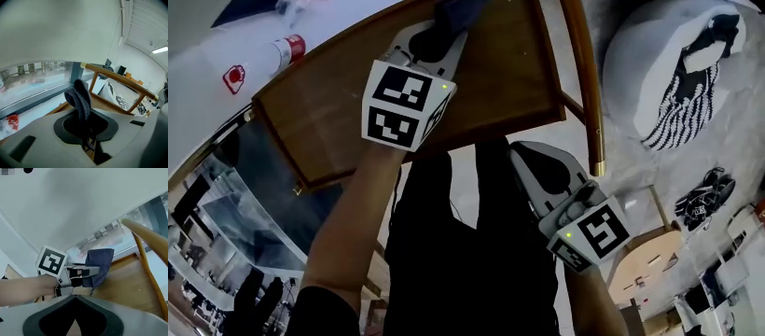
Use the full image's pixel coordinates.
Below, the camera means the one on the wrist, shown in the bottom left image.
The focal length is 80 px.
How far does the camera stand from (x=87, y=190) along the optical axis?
1.198 ft

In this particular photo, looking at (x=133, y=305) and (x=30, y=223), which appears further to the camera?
(x=30, y=223)

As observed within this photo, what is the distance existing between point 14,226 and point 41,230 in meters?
0.311

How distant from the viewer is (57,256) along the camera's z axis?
0.194 meters

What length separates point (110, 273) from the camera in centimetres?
31.3

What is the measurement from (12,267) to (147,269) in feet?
2.750

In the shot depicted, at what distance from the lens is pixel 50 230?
0.537m

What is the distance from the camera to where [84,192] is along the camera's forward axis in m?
0.375

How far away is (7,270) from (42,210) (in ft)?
2.103

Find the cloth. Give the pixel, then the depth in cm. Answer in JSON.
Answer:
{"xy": [100, 261], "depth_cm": 27.4}

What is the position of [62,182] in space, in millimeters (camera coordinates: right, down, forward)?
(-107, -376, 357)

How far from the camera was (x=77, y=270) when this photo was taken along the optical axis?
22.6 cm

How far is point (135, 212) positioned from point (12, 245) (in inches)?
39.18

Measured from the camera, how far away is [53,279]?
0.658 feet

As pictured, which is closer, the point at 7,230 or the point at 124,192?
the point at 124,192

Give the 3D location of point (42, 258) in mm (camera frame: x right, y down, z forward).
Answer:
(-100, 16, 184)

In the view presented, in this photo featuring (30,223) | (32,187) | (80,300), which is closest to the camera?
(80,300)

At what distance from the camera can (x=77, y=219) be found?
46.1 centimetres
